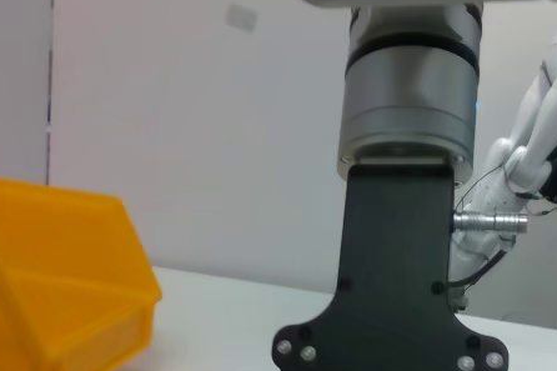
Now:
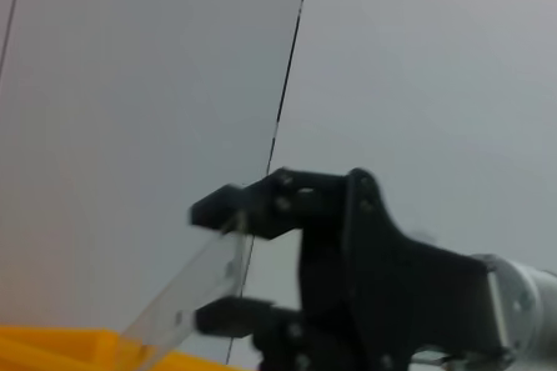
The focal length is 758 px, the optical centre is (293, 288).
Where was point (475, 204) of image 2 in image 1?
out of view
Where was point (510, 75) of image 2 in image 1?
out of view
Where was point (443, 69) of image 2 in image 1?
out of view
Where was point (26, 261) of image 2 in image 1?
out of view
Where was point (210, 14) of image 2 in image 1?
out of view
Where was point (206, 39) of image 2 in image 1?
out of view
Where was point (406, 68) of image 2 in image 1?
out of view
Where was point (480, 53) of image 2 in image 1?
out of view
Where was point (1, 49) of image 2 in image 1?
out of view
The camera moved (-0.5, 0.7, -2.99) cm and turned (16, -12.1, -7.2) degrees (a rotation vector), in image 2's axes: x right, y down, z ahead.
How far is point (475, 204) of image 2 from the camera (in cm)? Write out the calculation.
Match in image 1: out of view, so can't triangulate
Depth by eye ≈ 80.8 cm
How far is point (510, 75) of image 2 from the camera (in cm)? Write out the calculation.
Match in image 1: out of view, so can't triangulate
Depth by eye ≈ 80.4 cm
